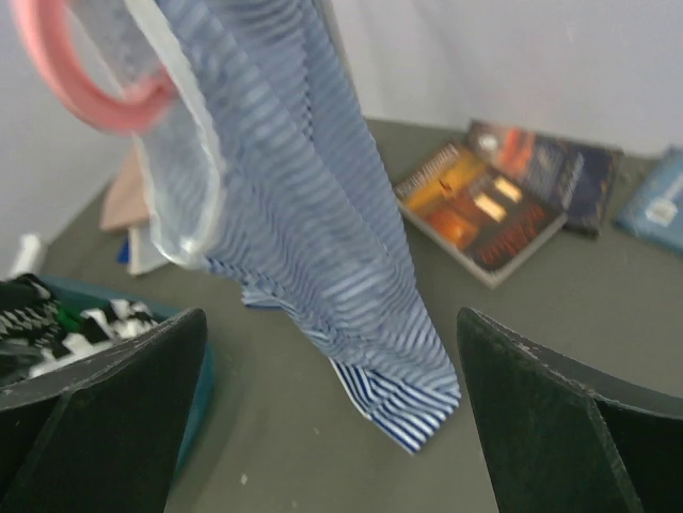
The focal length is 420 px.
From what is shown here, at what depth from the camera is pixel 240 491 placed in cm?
43.2

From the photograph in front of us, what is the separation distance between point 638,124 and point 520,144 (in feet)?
0.477

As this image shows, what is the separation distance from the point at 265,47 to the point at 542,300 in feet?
1.323

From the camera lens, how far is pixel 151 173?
0.741 ft

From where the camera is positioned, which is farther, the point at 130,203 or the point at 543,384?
the point at 130,203

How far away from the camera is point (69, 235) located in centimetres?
72.8

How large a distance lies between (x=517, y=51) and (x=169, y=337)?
591 mm

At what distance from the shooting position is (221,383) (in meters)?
0.507

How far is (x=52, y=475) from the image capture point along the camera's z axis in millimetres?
69

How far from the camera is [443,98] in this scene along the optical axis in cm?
64.8

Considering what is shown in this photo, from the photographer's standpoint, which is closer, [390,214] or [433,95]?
[390,214]

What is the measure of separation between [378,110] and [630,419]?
72.1 cm

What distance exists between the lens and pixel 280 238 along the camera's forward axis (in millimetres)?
285

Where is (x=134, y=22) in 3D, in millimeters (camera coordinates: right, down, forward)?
(-93, -106, 186)

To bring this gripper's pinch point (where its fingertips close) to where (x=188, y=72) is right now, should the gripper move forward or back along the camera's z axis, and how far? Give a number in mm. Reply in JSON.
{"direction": "forward", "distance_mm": 45}

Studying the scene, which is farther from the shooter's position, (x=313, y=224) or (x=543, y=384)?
(x=313, y=224)

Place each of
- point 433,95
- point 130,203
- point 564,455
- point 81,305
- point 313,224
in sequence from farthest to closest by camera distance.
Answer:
point 130,203 > point 433,95 > point 81,305 > point 313,224 > point 564,455

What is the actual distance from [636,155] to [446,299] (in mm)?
346

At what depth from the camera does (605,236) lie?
513 mm

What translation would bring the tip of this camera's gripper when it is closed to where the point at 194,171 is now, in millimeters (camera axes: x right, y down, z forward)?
(-76, -68, 79)

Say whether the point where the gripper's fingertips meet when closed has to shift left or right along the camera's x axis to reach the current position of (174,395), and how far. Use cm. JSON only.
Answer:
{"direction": "left", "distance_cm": 4.4}

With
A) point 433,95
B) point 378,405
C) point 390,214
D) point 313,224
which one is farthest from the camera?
point 433,95

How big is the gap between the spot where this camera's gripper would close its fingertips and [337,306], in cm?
20.2

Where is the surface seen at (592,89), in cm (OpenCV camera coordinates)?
(32.7, -22.2, 53.7)

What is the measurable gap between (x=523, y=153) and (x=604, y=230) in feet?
0.503

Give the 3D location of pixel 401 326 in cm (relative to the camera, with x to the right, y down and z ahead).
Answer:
(5.4, 5.9, 37.6)

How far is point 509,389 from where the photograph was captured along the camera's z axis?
104 millimetres
